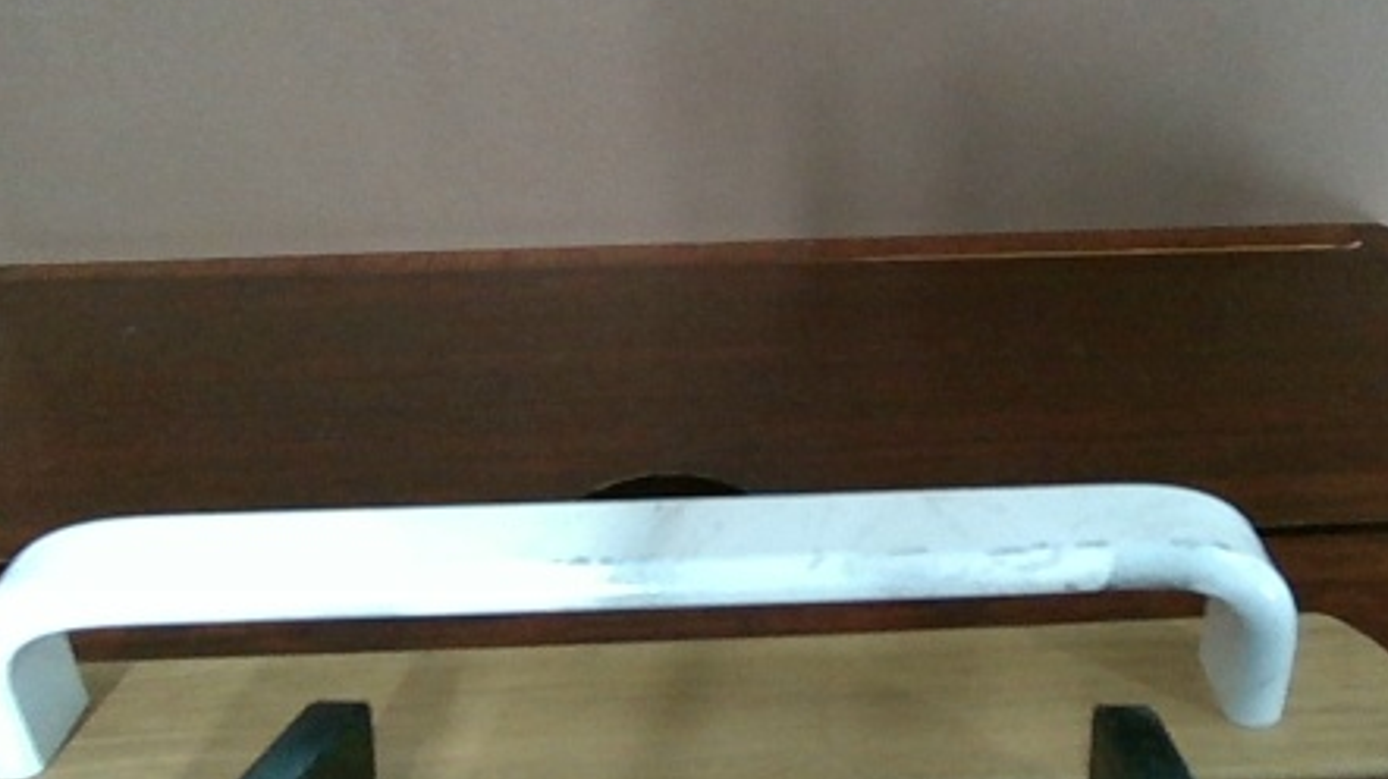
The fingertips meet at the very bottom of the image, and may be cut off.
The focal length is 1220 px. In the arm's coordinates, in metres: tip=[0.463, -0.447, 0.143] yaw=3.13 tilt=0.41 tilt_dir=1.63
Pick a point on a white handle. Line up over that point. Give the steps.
White handle: at (1059, 538)
Where the gripper would land: (743, 272)
Offset right in the picture ≈ 0.041 m
Offset up in the picture ≈ 0.040 m (measured parallel to the ground, though from here the point appears below the landing spot)
Picture right, in the arm's axes = (cos(yaw), sin(yaw)) = (cos(3.13), sin(3.13)) = (-1.000, 0.012)
Picture up, in the arm's axes = (-sin(yaw), cos(yaw)) = (-0.012, -1.000)
Move = offset right × picture right + offset up × picture up = 0.041 × (-1.000, 0.012) + 0.040 × (-0.012, -1.000) = (-0.041, -0.040) m
New position = tip + move = (0.463, -0.447) + (-0.041, -0.040) = (0.422, -0.487) m
Distance to move = √((-0.041)² + (-0.040)²) = 0.057 m
Already lined up (within 0.02 m)? 0.057 ≥ 0.02, so no
